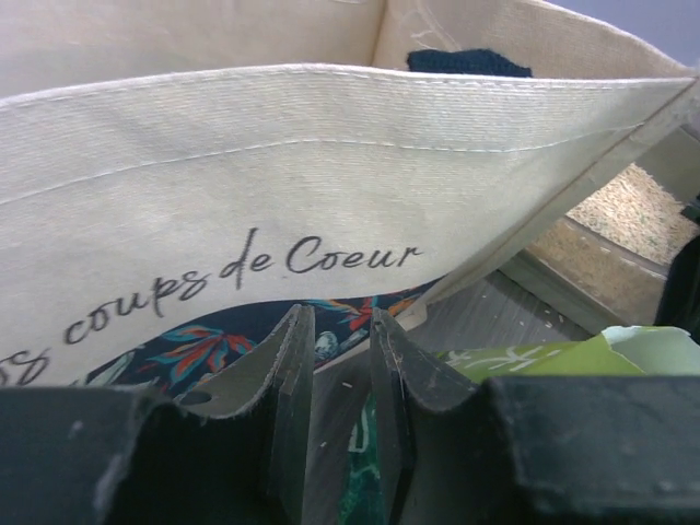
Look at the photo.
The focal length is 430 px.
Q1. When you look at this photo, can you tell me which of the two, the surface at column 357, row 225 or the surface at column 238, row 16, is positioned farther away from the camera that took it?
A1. the surface at column 238, row 16

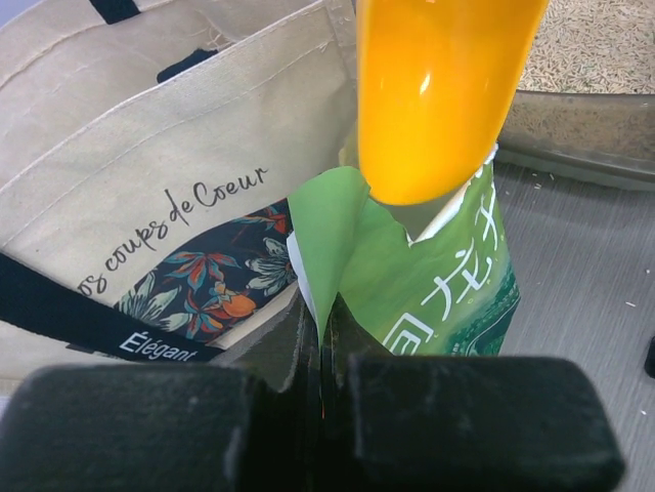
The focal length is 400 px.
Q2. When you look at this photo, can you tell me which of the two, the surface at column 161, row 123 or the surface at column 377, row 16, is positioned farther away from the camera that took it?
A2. the surface at column 161, row 123

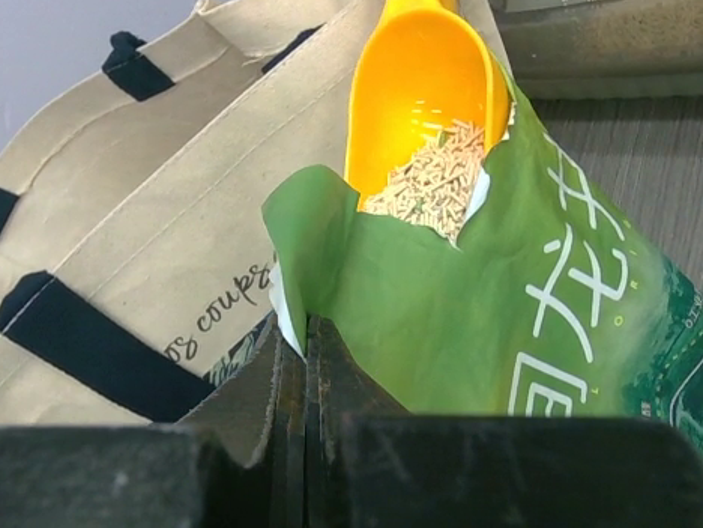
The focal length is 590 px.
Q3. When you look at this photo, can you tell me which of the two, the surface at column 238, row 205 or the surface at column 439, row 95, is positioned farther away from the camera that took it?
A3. the surface at column 238, row 205

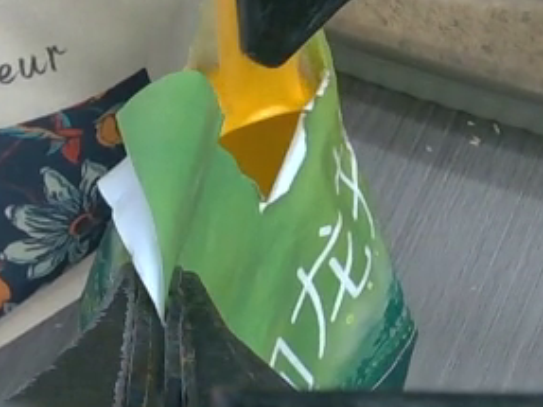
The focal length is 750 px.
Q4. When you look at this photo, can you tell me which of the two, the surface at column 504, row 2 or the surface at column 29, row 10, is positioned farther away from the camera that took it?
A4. the surface at column 504, row 2

